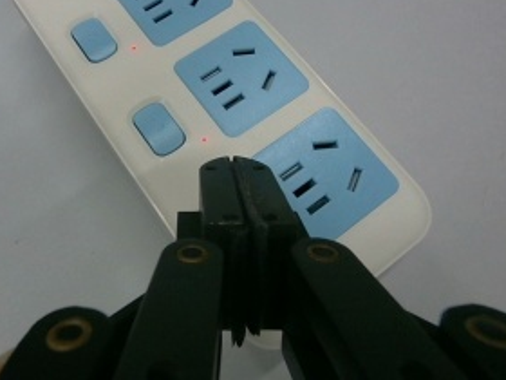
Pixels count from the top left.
Side to side, the width of the small blue switch @ (159, 129) is about 1 cm.
Taking its longest dimension, the small blue switch @ (159, 129) measures about 2 cm.
The camera is separated from the small blue switch @ (159, 129) by 13 cm.
